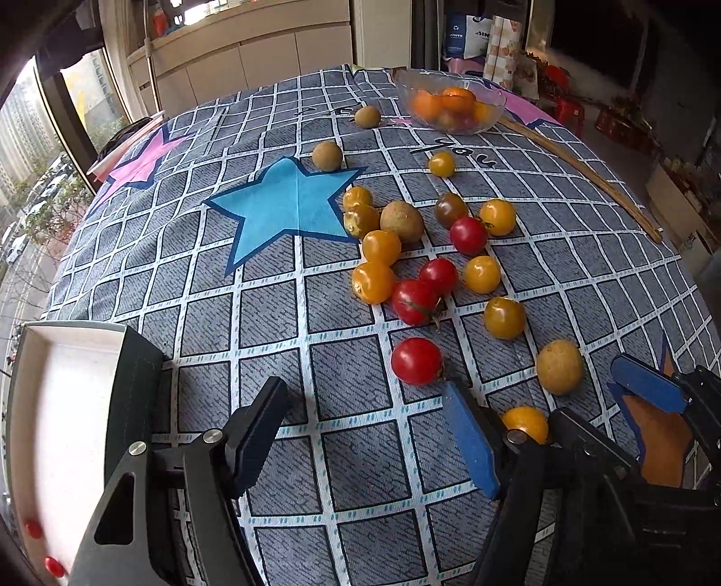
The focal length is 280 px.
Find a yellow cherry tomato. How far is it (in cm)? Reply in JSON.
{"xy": [381, 247], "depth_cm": 14.5}
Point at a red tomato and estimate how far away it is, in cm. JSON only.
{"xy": [417, 361], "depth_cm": 11.4}
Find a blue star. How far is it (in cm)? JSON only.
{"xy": [289, 200], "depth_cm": 19.2}
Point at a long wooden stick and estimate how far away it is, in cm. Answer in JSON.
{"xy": [531, 135], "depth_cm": 24.9}
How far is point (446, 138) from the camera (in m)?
0.241
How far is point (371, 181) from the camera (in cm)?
20.0
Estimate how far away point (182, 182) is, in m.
0.219
